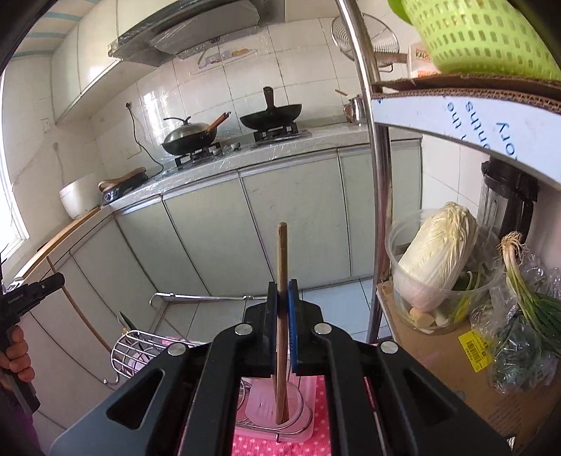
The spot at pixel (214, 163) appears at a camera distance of 31.4in.
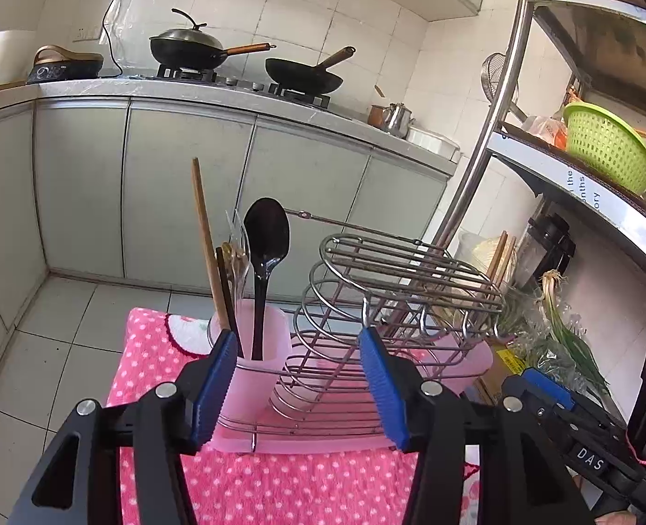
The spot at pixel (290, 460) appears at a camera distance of 10.3in.
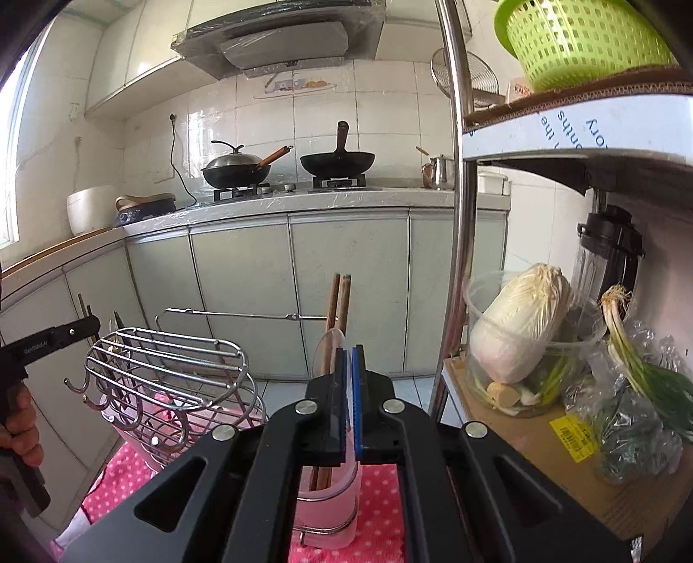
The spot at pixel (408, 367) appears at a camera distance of 42.1in.
